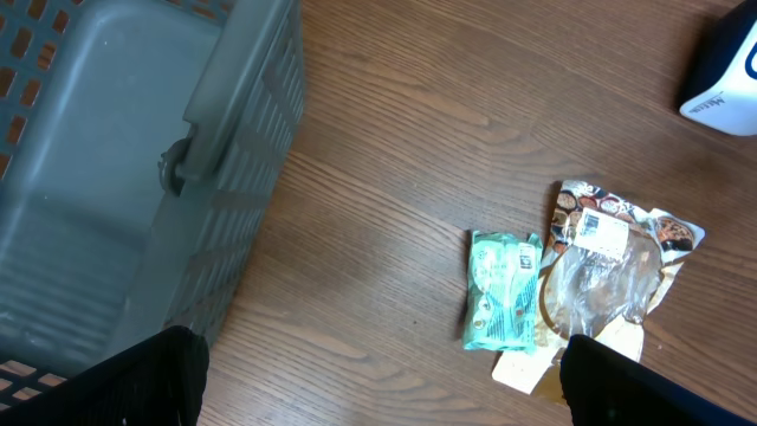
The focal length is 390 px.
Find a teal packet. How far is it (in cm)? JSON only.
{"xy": [503, 264], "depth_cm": 38.9}
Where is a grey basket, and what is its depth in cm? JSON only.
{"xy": [135, 75], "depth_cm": 38.1}
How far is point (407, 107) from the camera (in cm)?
41.2
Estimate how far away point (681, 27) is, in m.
0.426
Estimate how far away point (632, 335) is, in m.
0.390
